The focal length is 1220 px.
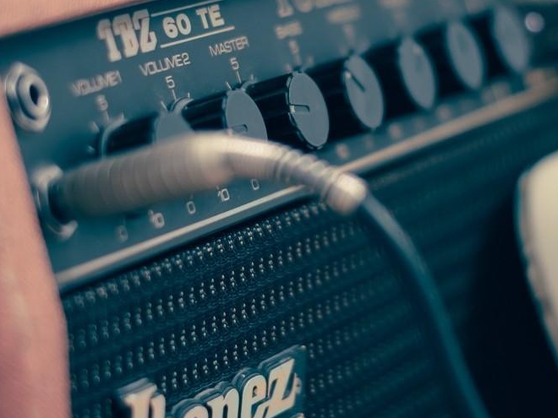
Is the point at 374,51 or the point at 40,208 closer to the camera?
the point at 40,208

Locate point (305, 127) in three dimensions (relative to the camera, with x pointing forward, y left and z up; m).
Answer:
(0.50, -0.01, 0.03)

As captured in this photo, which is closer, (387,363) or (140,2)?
(140,2)

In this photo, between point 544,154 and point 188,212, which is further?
point 544,154

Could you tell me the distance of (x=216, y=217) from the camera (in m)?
0.48

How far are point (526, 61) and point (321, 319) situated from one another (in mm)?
214

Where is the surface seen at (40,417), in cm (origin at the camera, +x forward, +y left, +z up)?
(36, 7, -6)

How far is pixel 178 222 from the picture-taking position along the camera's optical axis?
461 millimetres

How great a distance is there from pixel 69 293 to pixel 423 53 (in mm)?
240

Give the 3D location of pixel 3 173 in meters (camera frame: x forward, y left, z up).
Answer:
(0.36, 0.08, 0.01)

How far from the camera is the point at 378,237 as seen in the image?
415mm

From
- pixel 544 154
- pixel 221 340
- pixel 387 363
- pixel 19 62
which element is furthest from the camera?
pixel 544 154

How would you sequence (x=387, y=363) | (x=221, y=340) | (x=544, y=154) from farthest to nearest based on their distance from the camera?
1. (x=544, y=154)
2. (x=387, y=363)
3. (x=221, y=340)

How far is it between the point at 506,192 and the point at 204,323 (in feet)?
0.85

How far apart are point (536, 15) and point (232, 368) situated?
32 centimetres

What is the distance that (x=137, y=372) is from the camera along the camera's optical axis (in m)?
0.45

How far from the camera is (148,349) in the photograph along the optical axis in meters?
0.45

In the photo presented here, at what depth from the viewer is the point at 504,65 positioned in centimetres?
65

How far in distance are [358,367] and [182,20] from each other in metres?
0.19

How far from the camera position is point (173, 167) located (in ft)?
1.30

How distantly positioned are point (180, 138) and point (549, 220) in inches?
12.1

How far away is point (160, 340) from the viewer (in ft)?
1.49

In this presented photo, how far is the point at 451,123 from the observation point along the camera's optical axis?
615 millimetres
